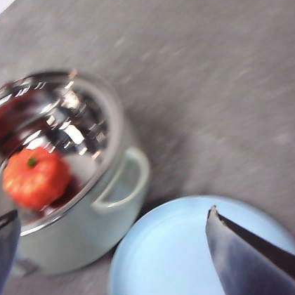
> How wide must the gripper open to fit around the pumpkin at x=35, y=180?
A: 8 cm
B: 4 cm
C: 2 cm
A
